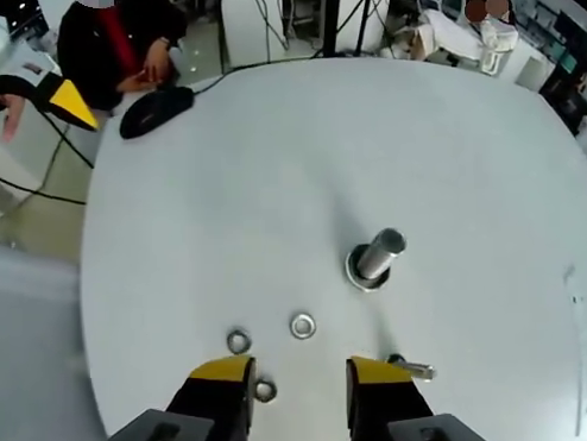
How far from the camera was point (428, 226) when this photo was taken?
214 millimetres

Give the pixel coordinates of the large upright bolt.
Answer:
(376, 256)

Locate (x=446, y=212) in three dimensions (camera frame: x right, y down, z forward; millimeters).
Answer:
(153, -12, 221)

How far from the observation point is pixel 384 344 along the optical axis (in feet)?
0.550

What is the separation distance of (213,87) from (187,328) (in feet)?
1.019

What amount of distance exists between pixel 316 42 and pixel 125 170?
180.2 centimetres

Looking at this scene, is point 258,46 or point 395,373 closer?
point 395,373

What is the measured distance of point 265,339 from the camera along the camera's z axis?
0.560 feet

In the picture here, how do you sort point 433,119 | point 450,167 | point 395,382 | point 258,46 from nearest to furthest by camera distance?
point 395,382
point 450,167
point 433,119
point 258,46

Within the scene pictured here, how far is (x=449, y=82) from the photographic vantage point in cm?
34.6

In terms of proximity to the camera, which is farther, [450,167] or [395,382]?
[450,167]

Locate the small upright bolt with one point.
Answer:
[414,370]

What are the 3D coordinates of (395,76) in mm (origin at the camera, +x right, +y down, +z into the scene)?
(159, -233, 331)

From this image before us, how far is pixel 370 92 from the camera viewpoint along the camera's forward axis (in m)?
0.305

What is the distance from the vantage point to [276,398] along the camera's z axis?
14.9 cm

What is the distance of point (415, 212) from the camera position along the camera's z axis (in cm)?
22.0

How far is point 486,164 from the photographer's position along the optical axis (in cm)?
25.7

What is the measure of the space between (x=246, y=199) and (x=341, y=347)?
0.149 meters

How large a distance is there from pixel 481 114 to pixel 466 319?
345 mm
